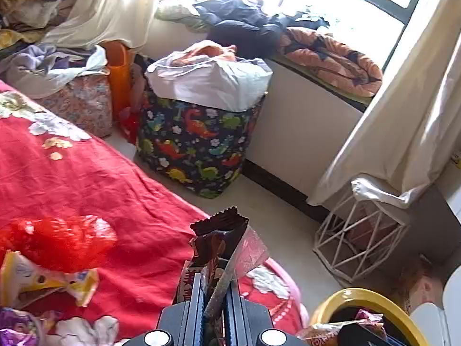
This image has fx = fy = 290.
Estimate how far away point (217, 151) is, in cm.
118.7
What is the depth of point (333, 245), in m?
1.37
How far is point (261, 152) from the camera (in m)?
1.53
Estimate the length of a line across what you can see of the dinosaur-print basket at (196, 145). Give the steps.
Physical span ≈ 50.3 cm
Edge pixels: (137, 131), (247, 148)
Span in pixels = √((247 − 137)² + (148 − 131)²) = 111 px
